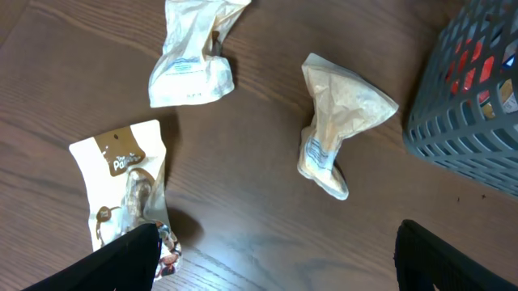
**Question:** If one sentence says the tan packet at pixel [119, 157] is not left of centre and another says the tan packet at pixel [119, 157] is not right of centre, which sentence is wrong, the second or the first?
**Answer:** the first

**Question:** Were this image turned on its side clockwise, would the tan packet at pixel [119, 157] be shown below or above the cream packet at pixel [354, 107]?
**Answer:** above

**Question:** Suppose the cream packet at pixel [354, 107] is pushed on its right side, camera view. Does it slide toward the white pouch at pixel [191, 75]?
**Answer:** yes

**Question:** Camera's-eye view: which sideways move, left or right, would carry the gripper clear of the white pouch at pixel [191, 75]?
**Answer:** right

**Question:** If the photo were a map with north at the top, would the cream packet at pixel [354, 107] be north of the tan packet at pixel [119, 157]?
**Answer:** yes

